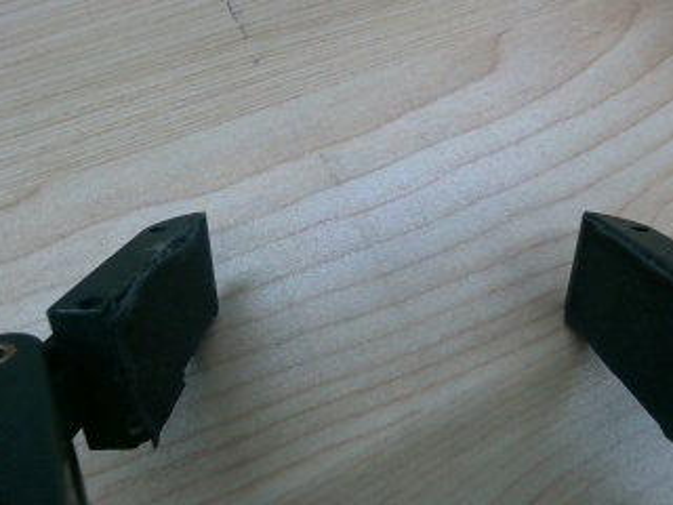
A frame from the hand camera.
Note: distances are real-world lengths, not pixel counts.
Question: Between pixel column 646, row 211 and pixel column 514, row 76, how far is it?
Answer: 5.1 cm

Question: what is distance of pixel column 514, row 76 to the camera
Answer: 12.7 cm

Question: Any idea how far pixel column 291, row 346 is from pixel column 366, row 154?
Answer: 5.2 cm

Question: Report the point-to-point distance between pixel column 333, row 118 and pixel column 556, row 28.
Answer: 7.6 cm

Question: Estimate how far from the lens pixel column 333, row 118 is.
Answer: 12.3 cm

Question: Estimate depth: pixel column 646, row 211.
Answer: 10.8 cm

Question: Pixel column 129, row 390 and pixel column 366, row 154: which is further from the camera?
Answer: pixel column 366, row 154

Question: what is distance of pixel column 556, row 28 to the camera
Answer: 13.5 cm

